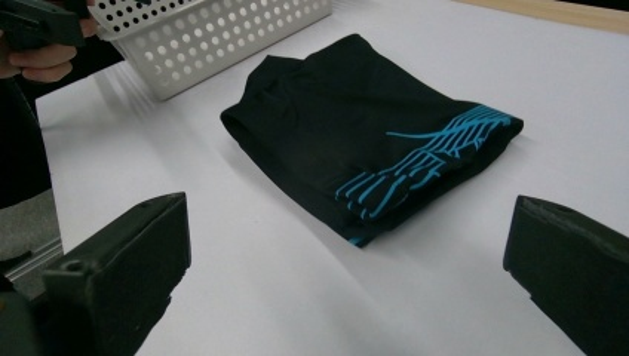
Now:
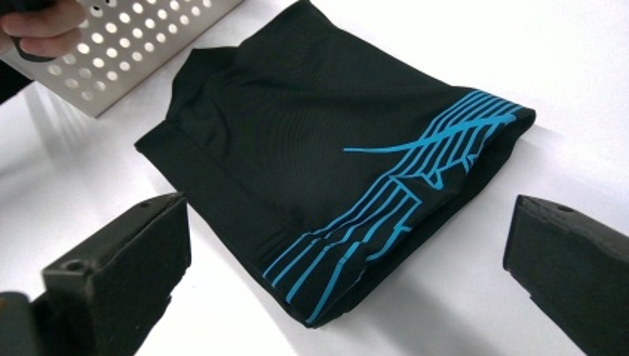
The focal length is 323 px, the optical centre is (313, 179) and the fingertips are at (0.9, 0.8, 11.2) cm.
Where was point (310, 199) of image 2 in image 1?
[363, 159]
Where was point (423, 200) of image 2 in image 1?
[447, 162]
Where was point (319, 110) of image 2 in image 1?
[368, 106]
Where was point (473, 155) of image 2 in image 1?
[482, 138]
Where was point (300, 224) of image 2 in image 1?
[359, 169]
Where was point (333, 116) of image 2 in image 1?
[378, 111]
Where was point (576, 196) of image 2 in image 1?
[552, 180]
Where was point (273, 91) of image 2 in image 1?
[332, 91]
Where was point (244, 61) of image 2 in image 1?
[310, 68]
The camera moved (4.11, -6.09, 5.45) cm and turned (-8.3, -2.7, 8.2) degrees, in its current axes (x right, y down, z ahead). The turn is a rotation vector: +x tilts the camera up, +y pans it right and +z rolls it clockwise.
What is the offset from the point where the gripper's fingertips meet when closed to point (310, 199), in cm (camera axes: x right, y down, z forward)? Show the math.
Match in image 1: (363, 159)
Lens distortion: small
With the camera's turn undone = (363, 159) rotated by (8.3, 2.7, -8.2) degrees = (373, 103)
Parallax in y = 103 - 199 = -96 px
Pixels from centre = 103 - 179 = -76 px
Depth = (focal length · move down - pixels from centre · move ahead) / parallax = (323 · (-6.09) - (-76) · 5.45) / (-96) = (-1967.07 - (-414.2)) / (-96) = -1552.87 / (-96) = 16.2 cm
Right of the camera = (x - centre x) · depth / focal length = (310 - 313) · 16.2 / 323 = -0.2 cm
Down from the camera = (y - centre y) · depth / focal length = (199 - 179) · 16.2 / 323 = 1.0 cm
From the fingertips = (right, down, depth) - fingertips = (-0.2, 1.0, 16.2) - (0.9, 0.8, 11.2) = (-1.1, 0.2, 5.0) cm
Between the fingers? no
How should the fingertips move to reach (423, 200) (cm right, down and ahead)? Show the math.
Match in image 1: (447, 162)
Lens distortion: small
With the camera's turn undone = (447, 162) rotated by (8.3, 2.7, -8.2) degrees = (461, 93)
Parallax in y = 93 - 200 = -107 px
Pixels from centre = 93 - 179 = -86 px
Depth = (focal length · move down - pixels from centre · move ahead) / parallax = (323 · (-6.09) - (-86) · 5.45) / (-107) = (-1967.07 - (-468.7)) / (-107) = -1498.37 / (-107) = 14.0 cm
Right of the camera = (x - centre x) · depth / focal length = (423 - 313) · 14.0 / 323 = 4.8 cm
Down from the camera = (y - centre y) · depth / focal length = (200 - 179) · 14.0 / 323 = 0.9 cm
From the fingertips = (right, down, depth) - fingertips = (4.8, 0.9, 14.0) - (0.9, 0.8, 11.2) = (3.9, 0.1, 2.8) cm
Between the fingers? no
